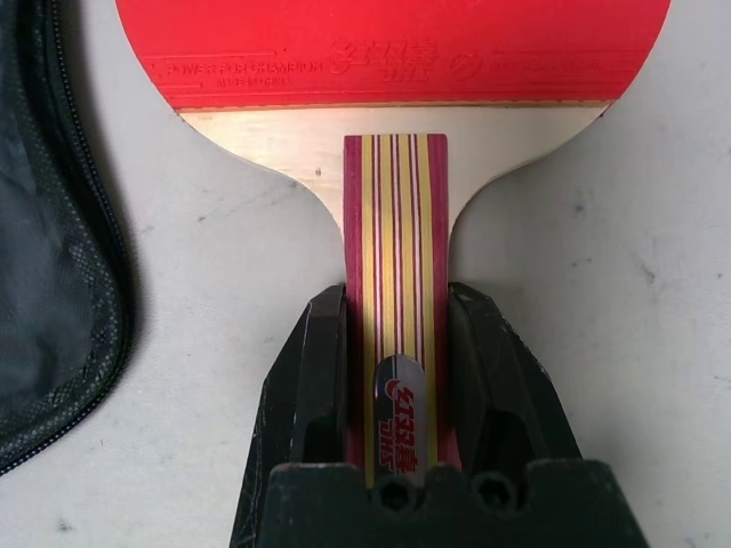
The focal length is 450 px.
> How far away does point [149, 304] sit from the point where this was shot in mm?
About 131 millimeters.
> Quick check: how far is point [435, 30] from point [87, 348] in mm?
About 127 millimeters.
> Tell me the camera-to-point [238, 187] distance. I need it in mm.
About 131 millimeters.
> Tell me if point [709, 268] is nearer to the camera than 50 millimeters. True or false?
False.
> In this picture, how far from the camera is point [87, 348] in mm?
About 125 millimeters.
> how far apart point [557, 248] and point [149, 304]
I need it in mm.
About 117 millimeters.
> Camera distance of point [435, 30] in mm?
About 113 millimeters.
